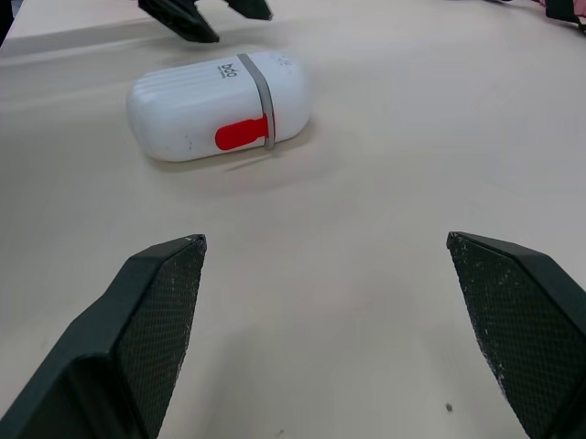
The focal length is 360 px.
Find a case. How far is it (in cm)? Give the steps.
Pixel: (220, 106)
Endpoints: (129, 122), (309, 91)
Span in the image = √((309 − 129)² + (122 − 91)²) = 183 px
Physical span ≈ 10.7 cm
Distance = focal length × physical span / span in the image = 360 × 10.7 / 183 = 21.0 cm
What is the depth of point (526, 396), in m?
0.069
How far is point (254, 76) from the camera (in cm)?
20.7
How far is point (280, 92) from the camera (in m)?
0.207
